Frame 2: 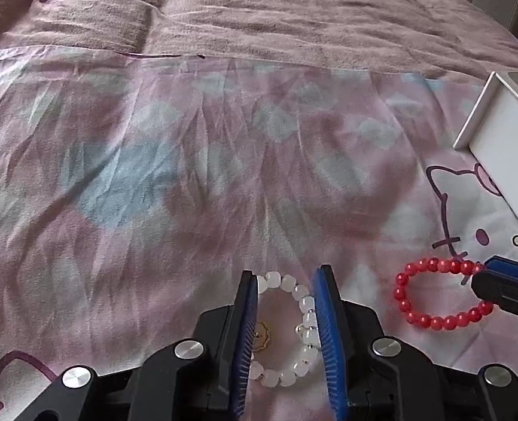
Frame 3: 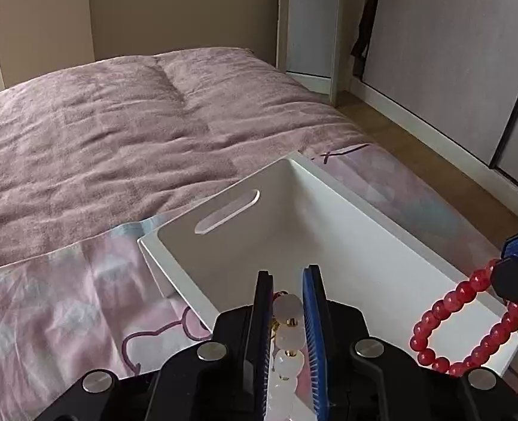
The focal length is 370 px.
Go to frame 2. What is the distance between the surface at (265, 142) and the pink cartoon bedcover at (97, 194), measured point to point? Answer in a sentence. Measured in 3D, the distance from the surface at (265, 142) to the pink cartoon bedcover at (97, 194) is 5.3 inches.
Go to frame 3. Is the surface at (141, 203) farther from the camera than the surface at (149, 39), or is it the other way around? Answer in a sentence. Between the surface at (141, 203) and the surface at (149, 39), the one lying at greater depth is the surface at (149, 39).
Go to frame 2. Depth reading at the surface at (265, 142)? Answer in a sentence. Looking through the camera, the surface at (265, 142) is about 11.3 inches away.
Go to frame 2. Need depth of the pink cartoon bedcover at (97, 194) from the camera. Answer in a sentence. The pink cartoon bedcover at (97, 194) sits 9.1 inches from the camera.
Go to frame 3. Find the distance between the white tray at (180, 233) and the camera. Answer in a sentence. The z-distance from the camera to the white tray at (180, 233) is 13.2 inches.
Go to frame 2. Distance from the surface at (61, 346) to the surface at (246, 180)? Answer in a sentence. The surface at (246, 180) and the surface at (61, 346) are 6.6 inches apart.
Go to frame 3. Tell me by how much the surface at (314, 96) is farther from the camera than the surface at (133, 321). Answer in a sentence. The difference in camera distance, the surface at (314, 96) minus the surface at (133, 321), is 13.0 inches.
